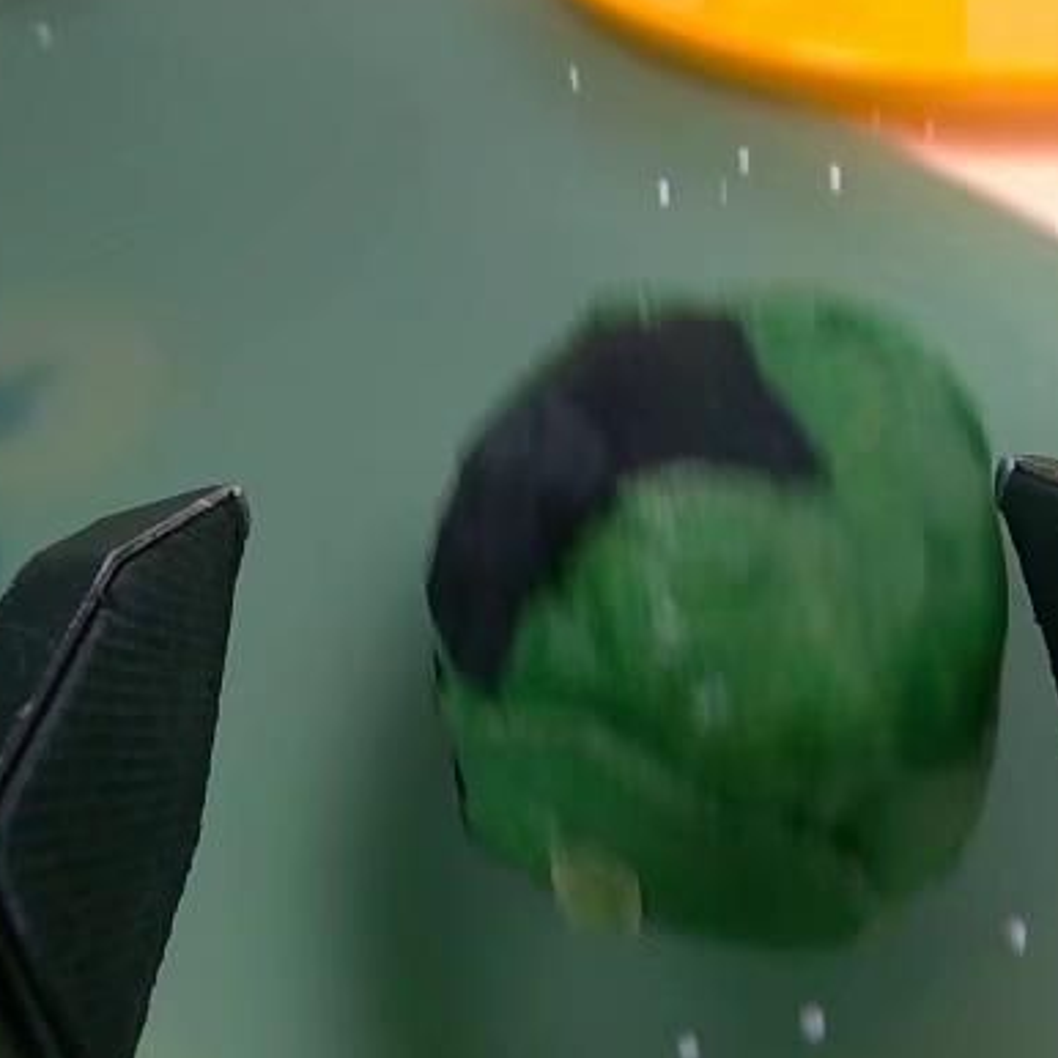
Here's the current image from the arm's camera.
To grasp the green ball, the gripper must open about 4.9 cm.
